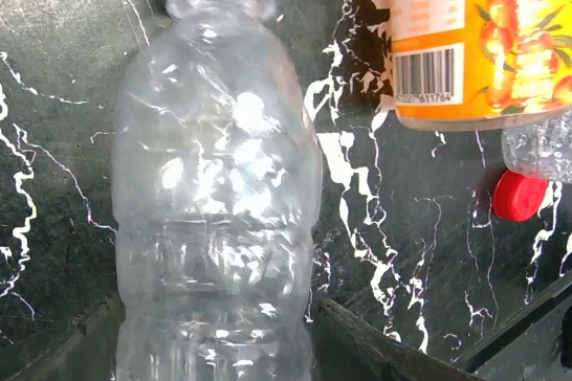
Operator: If this picture were projected onto a screen, which side would the red cap at pixel [521, 191] be on for the audience in front: right or left?
Robot: right
Operator: Sorting the red cap at pixel [521, 191] and the bottle at pixel [215, 149] by pixel x in ascending order, which comes first, the bottle at pixel [215, 149] or the red cap at pixel [521, 191]?
Robot: the bottle
